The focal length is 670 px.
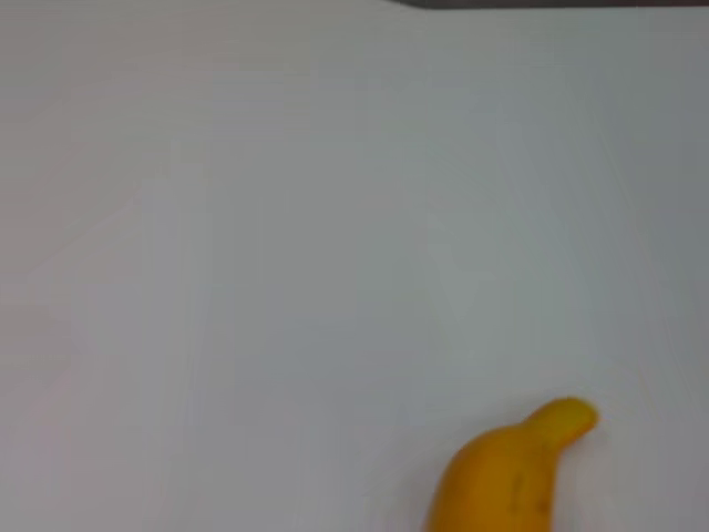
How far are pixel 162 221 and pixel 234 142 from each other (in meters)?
0.067

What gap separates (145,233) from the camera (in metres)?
0.324

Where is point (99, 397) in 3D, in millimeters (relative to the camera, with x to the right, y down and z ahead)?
(-96, 50, 263)

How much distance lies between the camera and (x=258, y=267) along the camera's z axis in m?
0.311

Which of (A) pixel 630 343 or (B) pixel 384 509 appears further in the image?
(A) pixel 630 343

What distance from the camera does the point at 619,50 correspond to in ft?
1.437

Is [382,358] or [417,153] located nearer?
[382,358]

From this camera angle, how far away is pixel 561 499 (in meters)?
0.244

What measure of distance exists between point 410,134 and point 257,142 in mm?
85

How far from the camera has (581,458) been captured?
25.4 centimetres

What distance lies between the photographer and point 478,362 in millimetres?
279

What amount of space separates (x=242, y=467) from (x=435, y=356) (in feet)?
0.295

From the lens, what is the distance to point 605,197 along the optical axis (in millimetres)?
350

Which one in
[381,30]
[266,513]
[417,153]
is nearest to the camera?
[266,513]

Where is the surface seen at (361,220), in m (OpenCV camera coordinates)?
(0.007, -0.024, 0.335)

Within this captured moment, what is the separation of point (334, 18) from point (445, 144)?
14.0 centimetres

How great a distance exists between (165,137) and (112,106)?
43 millimetres

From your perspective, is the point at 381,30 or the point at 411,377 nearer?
the point at 411,377

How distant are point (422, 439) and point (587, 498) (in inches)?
2.42

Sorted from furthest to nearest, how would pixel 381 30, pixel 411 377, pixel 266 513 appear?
pixel 381 30 → pixel 411 377 → pixel 266 513

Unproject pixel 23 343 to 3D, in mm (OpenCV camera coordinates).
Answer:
(-132, 30, 278)

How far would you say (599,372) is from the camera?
0.916ft

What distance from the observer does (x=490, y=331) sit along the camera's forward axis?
0.290 meters
